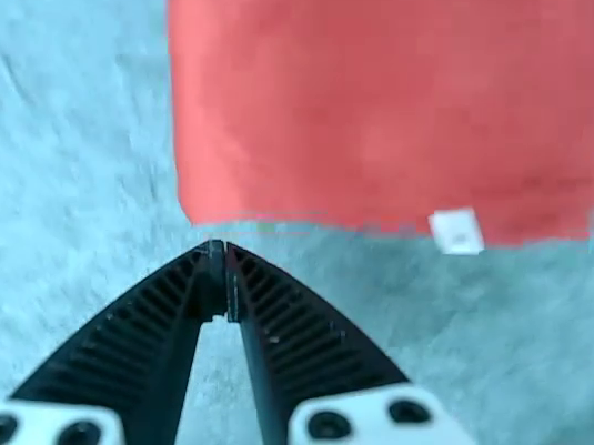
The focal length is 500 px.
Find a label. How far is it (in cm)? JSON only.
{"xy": [454, 231], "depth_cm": 20.8}
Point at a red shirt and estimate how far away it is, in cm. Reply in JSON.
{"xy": [379, 69], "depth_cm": 19.2}
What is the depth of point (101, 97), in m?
0.195
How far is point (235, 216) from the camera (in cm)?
20.5
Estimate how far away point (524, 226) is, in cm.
21.4
